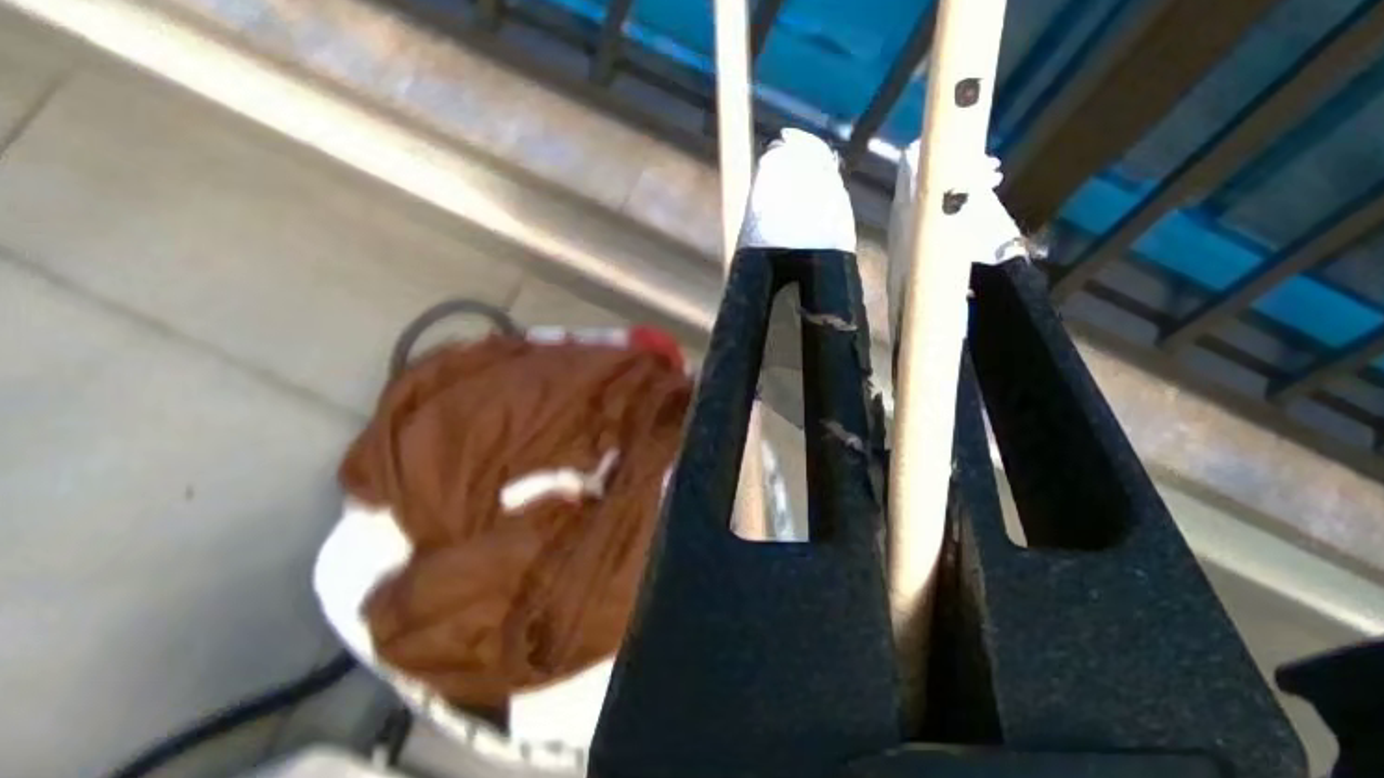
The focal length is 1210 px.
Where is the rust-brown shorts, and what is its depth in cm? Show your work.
Position in the image: (500, 515)
Opposite edges: (443, 694), (541, 344)
Span in the image = sqrt((541 - 443)^2 + (694 - 344)^2) = 363 px
True span ≈ 27.9 cm
Distance = focal length * true span / span in the image = 1210 * 27.9 / 363 = 93.0 cm
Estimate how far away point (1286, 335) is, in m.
1.244
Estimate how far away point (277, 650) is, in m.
1.220
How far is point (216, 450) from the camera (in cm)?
128.7
